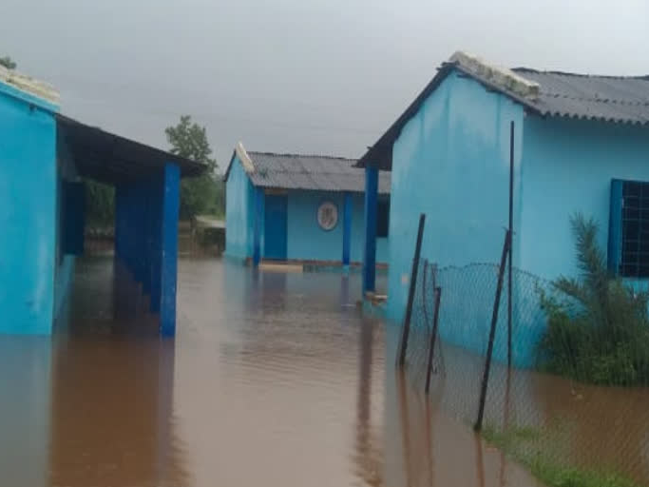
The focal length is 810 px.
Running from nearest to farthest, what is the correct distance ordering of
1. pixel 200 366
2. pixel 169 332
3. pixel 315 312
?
pixel 200 366 < pixel 169 332 < pixel 315 312

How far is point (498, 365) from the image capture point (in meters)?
10.9

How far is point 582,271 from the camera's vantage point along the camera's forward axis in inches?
439

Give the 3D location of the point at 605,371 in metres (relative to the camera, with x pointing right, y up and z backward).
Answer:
(3.48, -1.58, -10.12)

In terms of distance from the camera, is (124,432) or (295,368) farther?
(295,368)

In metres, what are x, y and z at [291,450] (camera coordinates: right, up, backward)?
(-0.28, -1.75, -6.89)

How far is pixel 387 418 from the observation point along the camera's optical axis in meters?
8.16

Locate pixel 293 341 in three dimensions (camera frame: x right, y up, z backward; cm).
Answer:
(-49, -154, -1274)

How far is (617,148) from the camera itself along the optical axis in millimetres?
11432

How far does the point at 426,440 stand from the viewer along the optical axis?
7390 millimetres

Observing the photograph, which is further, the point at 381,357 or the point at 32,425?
the point at 381,357

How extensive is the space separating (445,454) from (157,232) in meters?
10.3

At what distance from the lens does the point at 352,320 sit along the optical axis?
1593 cm

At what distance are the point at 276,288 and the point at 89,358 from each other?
1160 centimetres

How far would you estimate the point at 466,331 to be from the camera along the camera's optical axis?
1213cm

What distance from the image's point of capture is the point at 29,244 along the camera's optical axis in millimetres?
11370

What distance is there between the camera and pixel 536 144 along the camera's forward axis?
11091mm

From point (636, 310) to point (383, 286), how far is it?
13099 mm

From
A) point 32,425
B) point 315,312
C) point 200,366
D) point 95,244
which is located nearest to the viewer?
point 32,425

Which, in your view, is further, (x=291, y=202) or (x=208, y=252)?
(x=208, y=252)

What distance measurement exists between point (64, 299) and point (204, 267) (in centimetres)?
1240

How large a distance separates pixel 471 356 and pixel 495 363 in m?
0.62

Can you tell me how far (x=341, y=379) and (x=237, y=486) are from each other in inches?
165
